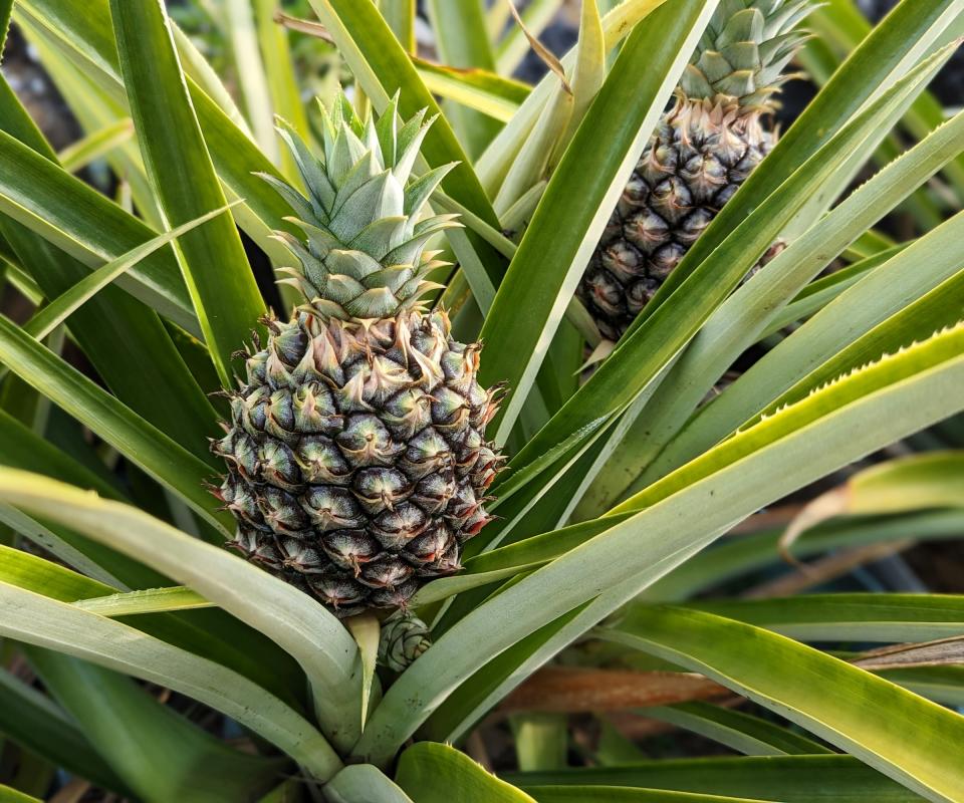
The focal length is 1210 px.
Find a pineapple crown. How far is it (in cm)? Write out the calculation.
Location: (363, 215)
Edges: (340, 92), (365, 317)
Span in pixels = sqrt((365 - 340)**2 + (317 - 92)**2) = 226 px
Physical span ~ 11.1 cm
Distance from the camera = focal length * physical span / span in pixels = 1210 * 11.1 / 226 = 59.4 cm
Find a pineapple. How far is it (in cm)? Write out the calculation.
Location: (360, 385)
Edges: (348, 104), (352, 614)
Span in pixels = sqrt((352 - 348)**2 + (614 - 104)**2) = 510 px
Physical span ~ 25.4 cm
Distance from the camera = focal length * physical span / span in pixels = 1210 * 25.4 / 510 = 60.3 cm
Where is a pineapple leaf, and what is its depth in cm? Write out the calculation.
Location: (714, 277)
Edges: (524, 464), (946, 51)
Span in pixels = sqrt((946 - 524)**2 + (464 - 51)**2) = 590 px
Physical span ~ 31.5 cm
Distance from the camera = focal length * physical span / span in pixels = 1210 * 31.5 / 590 = 64.6 cm
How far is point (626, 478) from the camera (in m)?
0.748
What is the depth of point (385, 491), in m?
0.597
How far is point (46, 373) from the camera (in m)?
0.621
